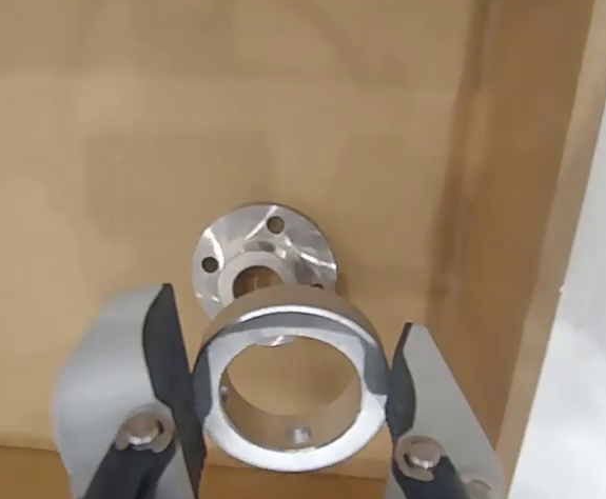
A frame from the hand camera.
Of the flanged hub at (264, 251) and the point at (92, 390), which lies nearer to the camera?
point at (92, 390)
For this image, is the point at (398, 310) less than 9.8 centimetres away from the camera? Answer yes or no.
No
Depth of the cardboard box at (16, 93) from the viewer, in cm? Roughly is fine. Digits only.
19
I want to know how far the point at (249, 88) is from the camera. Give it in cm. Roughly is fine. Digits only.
19
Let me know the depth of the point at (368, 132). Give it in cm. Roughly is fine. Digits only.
19
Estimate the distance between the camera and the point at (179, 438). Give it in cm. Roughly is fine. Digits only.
10
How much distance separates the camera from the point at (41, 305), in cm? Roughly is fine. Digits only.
21
